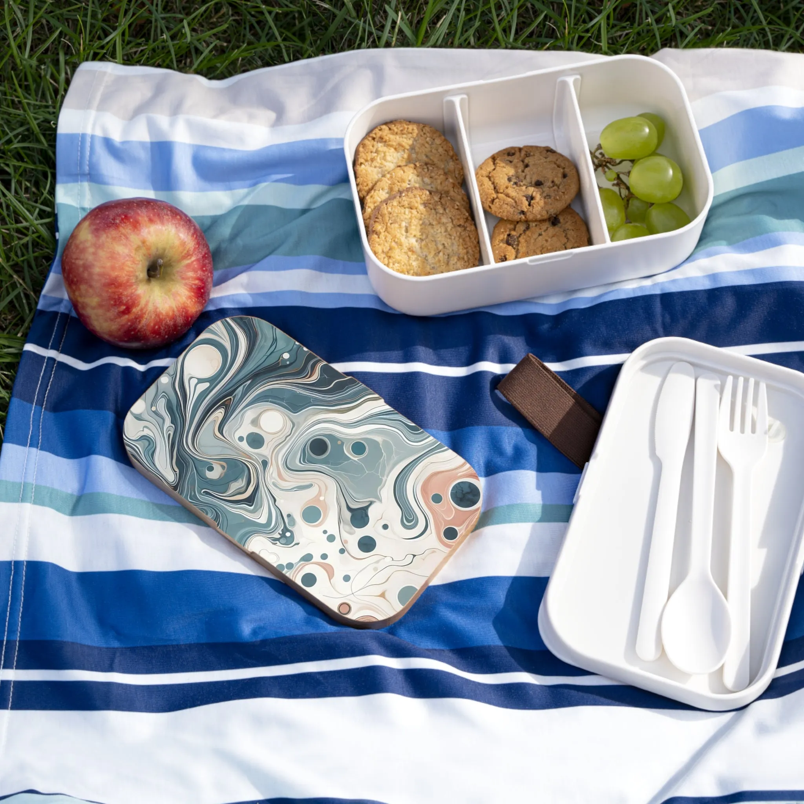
| the white plastic fork at [741, 463] estimated length (metres) | 0.153 |
| line length the white plastic fork at [741, 463] to the red apple at [137, 273] (metres) | 0.320 |
| max dimension of the white plastic container at [568, 132] (metres) | 0.184 |
| Distance (the white plastic spoon at [698, 589], the white plastic container at [568, 132]) (metres) | 0.251 |
| the white plastic spoon at [698, 589] size along longest axis (metres) | 0.145 |
